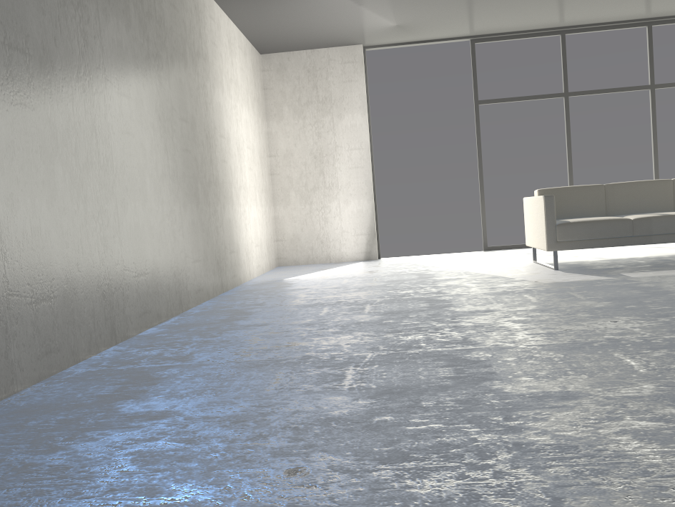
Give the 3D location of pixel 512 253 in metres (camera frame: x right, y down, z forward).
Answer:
(1.89, 0.00, 6.85)

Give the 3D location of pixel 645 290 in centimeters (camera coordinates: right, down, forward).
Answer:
(176, 21, 362)

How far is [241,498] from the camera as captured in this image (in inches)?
51.2

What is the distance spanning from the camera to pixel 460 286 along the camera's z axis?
441 centimetres

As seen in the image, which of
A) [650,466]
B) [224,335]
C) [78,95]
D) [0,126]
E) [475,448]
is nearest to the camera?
[650,466]

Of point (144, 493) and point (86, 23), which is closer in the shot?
point (144, 493)

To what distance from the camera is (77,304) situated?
2.82 metres

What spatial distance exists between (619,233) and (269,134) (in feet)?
13.6

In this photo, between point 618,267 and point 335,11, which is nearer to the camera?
point 618,267

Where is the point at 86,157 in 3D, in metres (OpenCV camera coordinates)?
(-1.19, -0.45, 3.00)

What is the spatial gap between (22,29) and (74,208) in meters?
0.77

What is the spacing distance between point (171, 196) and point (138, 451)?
2.69 metres

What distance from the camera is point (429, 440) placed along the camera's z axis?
5.06 feet

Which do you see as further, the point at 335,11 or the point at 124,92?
the point at 335,11

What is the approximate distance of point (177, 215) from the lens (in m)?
4.21

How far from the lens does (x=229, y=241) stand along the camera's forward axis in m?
5.48

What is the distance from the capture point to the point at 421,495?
1251mm

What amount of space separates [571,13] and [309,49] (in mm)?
2888

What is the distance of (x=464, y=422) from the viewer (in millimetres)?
1650

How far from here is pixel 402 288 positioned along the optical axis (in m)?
4.58

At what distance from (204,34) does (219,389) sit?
378 centimetres

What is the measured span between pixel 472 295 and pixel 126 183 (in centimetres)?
215

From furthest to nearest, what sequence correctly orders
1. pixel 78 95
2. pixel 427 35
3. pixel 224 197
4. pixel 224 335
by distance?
pixel 427 35, pixel 224 197, pixel 224 335, pixel 78 95
